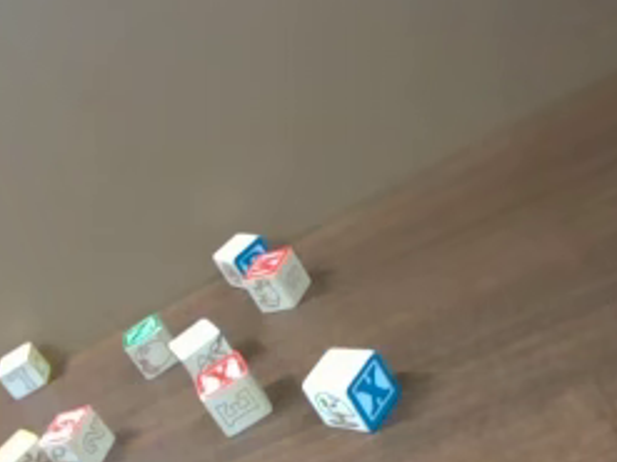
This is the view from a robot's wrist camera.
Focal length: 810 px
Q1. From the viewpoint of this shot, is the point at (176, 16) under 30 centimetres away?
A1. No

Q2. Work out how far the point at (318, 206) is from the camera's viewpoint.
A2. About 65.4 centimetres

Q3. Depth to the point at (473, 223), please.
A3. About 53.2 centimetres

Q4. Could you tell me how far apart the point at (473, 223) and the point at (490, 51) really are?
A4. About 15.5 centimetres

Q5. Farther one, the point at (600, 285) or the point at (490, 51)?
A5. The point at (490, 51)

